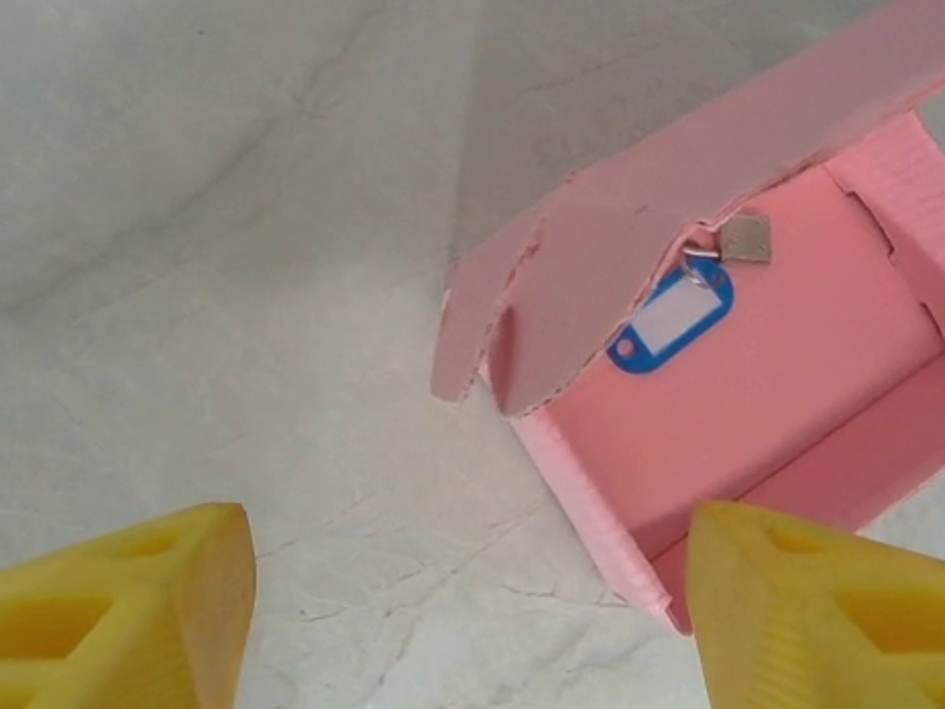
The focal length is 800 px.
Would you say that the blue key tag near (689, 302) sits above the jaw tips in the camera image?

Yes.

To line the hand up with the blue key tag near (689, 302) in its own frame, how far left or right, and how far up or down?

Move the gripper 7.5 cm right and 6.1 cm down.

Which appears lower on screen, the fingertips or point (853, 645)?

Point (853, 645) is lower in the photo.

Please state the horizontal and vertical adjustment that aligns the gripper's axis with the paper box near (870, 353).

In gripper coordinates, pointing the fingers straight at the paper box near (870, 353) calls for a shift of 13.8 cm right and 8.0 cm down.

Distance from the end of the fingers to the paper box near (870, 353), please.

22.5 cm in a straight line.

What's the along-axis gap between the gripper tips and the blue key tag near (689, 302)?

Estimated 16.3 cm.

